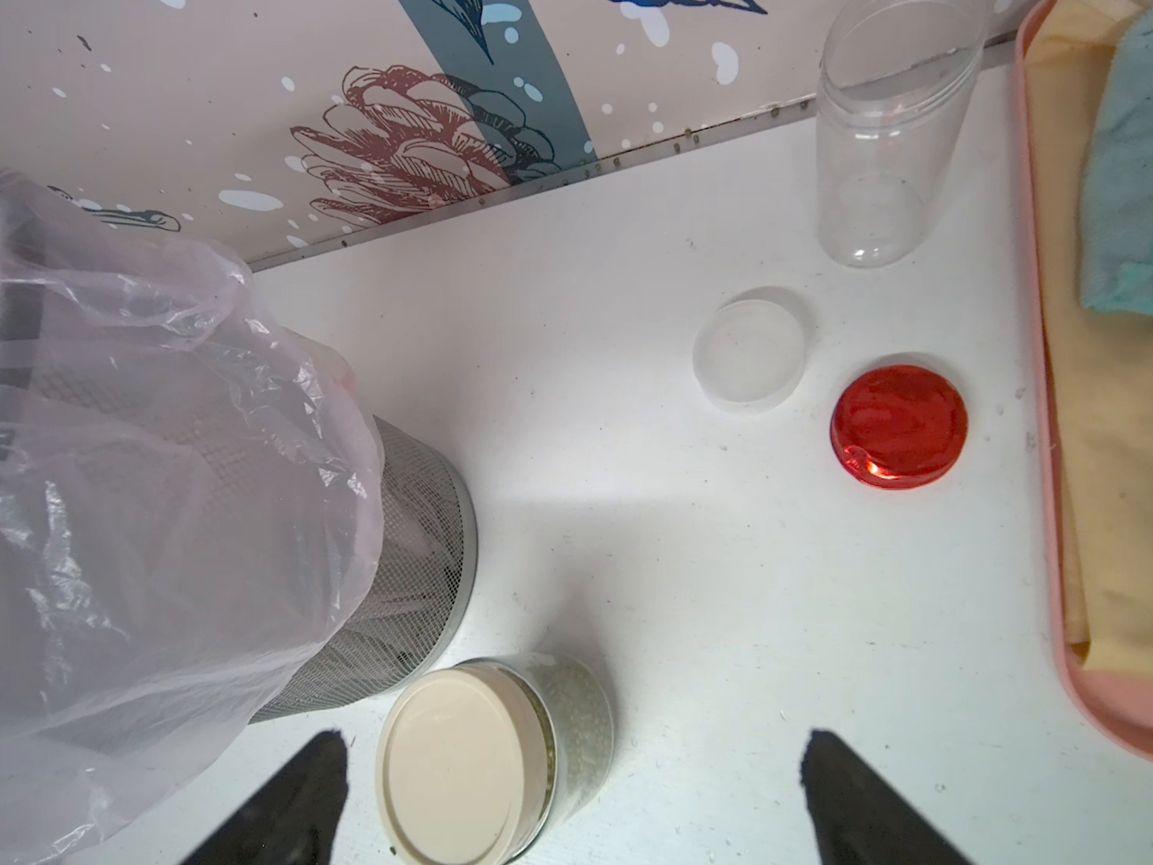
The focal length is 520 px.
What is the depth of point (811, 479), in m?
0.306
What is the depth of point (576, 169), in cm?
46.1
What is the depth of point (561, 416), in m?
0.384
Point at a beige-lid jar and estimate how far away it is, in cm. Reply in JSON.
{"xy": [465, 775], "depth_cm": 22.6}
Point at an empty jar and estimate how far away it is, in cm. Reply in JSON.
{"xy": [881, 151], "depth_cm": 23.9}
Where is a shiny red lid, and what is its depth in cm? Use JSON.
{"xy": [901, 427], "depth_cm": 28.2}
